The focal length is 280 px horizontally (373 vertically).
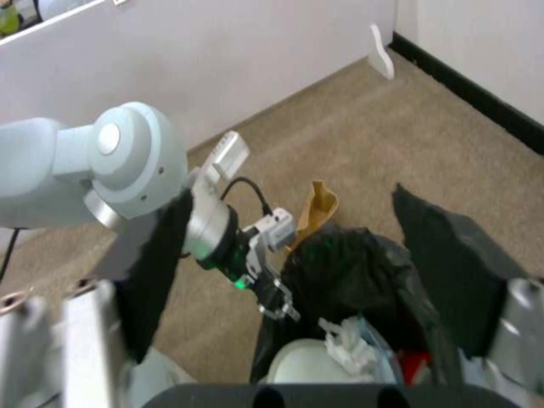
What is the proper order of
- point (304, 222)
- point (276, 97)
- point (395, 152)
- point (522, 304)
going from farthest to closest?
point (276, 97) → point (395, 152) → point (304, 222) → point (522, 304)

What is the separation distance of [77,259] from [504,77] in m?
1.250

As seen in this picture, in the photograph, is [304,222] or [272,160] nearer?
[304,222]

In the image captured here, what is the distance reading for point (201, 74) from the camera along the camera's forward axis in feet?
2.783

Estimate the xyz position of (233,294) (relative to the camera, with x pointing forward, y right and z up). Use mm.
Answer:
(669, -96, -163)

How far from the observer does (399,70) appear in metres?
0.997

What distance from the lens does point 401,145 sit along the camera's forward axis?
2.670 feet

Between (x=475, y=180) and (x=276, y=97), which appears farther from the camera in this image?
(x=276, y=97)

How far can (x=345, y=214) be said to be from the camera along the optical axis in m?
0.727

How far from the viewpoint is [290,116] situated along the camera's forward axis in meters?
0.981

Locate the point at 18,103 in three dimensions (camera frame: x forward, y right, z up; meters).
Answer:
(0.698, -0.647, 0.193)

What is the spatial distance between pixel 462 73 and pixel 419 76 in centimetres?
14.0

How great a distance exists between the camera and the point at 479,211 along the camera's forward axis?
0.655m

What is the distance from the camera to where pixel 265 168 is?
2.865 ft

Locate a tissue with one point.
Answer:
(352, 345)

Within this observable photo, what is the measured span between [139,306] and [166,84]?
0.839 meters

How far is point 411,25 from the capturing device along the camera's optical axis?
96.7 centimetres

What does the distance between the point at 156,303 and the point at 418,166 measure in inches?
31.72
